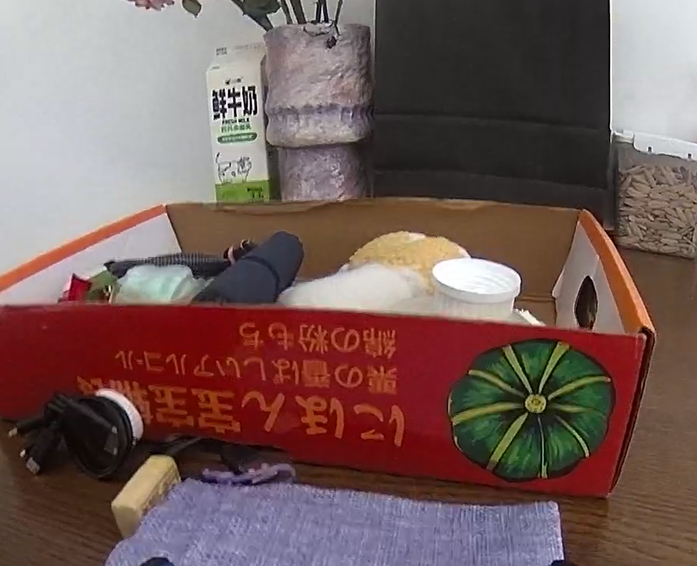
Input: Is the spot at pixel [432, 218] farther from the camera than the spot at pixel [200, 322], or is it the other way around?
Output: the spot at pixel [432, 218]
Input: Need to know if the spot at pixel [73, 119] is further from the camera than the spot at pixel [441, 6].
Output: yes
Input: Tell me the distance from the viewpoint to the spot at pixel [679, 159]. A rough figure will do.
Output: 52 centimeters
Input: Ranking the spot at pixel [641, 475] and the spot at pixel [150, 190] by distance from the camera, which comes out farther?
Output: the spot at pixel [150, 190]
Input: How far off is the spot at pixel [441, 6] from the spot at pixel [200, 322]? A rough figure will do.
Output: 51 centimeters
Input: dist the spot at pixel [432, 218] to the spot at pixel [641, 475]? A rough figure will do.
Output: 24 centimeters
